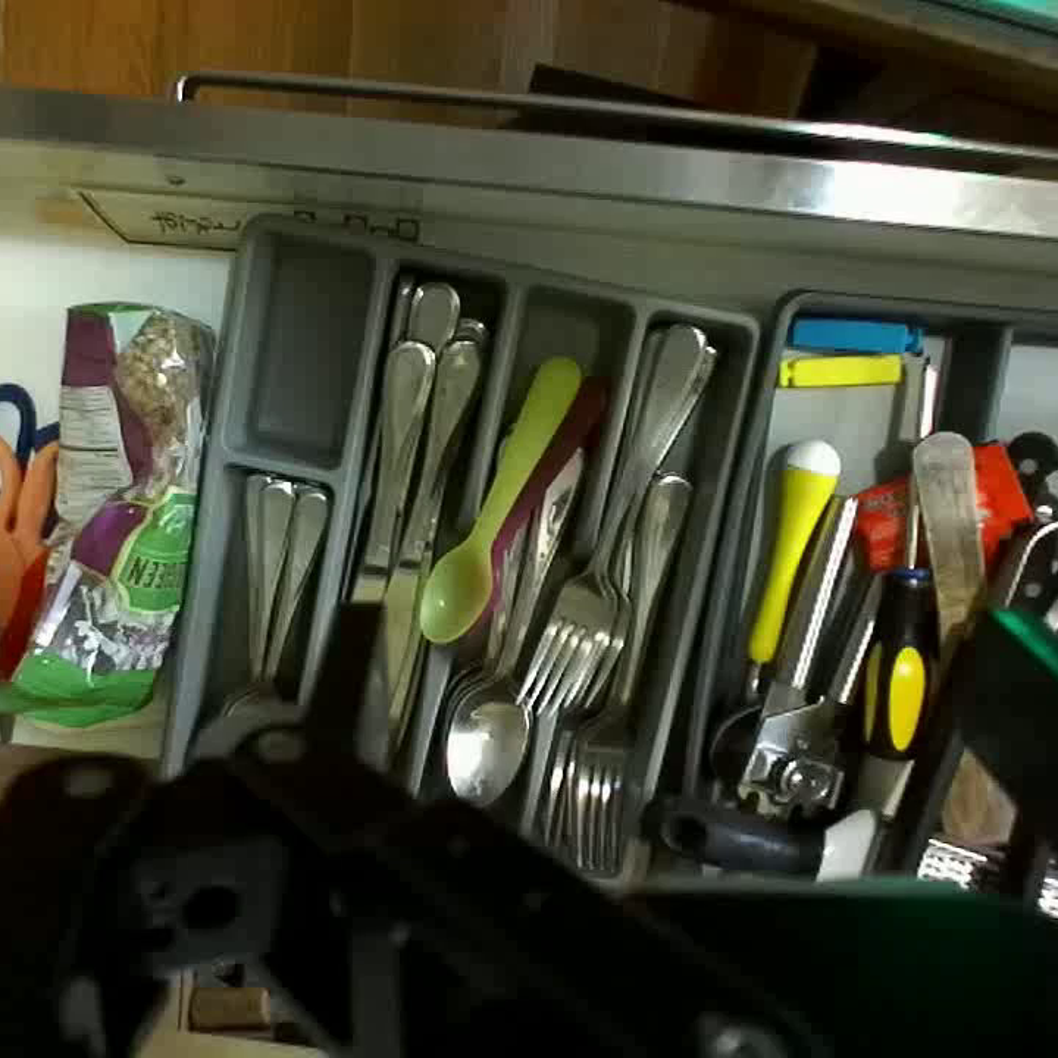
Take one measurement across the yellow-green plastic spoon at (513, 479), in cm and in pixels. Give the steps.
Real size ≈ 15.9 cm
Edge pixels: (433, 640), (572, 362)
Apparent size = √((572 − 433)² + (640 − 362)²) = 311 px
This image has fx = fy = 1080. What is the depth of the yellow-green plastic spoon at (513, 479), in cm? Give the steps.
Depth = focal length × real size ÷ apparent size = 1080 × 15.9 ÷ 311 = 55.2 cm
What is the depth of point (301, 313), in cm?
54.7
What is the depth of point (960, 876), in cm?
53.1
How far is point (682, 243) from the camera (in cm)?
53.6
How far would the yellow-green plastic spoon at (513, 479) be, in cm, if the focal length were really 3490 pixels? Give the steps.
Depth = focal length × real size ÷ apparent size = 3490 × 15.9 ÷ 311 = 178.4 cm
